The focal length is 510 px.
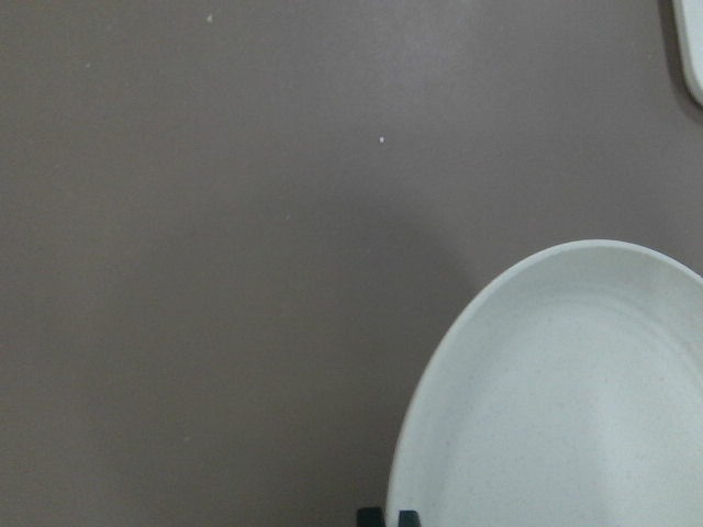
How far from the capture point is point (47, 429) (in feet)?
0.68

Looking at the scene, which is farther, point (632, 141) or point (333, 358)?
point (632, 141)

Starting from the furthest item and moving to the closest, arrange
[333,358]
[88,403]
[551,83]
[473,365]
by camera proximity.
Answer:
[551,83] > [333,358] > [88,403] > [473,365]

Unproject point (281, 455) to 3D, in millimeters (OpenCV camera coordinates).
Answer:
(-32, 87, 234)

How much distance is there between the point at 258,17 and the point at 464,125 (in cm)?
12.4

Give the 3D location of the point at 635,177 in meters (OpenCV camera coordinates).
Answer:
(0.176, -0.055, 0.317)

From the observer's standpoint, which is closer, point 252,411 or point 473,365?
point 473,365

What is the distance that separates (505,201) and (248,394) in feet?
0.57

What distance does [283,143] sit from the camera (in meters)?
0.26

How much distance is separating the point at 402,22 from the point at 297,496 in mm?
254

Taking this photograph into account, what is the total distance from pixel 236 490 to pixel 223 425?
0.094 feet

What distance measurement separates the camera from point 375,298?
0.26m

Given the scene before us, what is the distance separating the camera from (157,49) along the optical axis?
0.804ft

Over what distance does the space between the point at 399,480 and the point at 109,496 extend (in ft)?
0.41

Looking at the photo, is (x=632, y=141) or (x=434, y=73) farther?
(x=632, y=141)

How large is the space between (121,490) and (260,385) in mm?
70

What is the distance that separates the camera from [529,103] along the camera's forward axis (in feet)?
0.99

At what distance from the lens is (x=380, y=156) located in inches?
10.68

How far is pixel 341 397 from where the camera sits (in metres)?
0.25

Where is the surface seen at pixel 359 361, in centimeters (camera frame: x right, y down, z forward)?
(0.4, 4.7, 25.2)

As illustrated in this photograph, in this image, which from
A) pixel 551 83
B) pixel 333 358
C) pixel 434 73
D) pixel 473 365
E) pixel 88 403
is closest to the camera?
pixel 473 365

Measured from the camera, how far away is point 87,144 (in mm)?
228

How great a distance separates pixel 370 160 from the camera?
269mm
